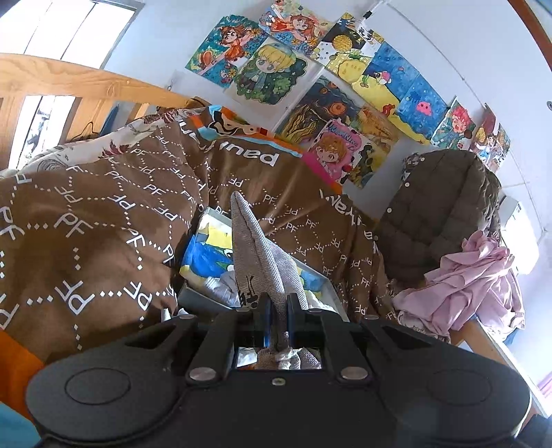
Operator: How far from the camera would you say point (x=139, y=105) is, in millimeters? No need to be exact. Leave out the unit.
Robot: 544
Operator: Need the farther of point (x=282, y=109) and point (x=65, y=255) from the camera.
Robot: point (x=282, y=109)
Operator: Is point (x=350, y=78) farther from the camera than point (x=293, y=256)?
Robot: yes
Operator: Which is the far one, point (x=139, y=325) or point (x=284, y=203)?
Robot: point (x=284, y=203)
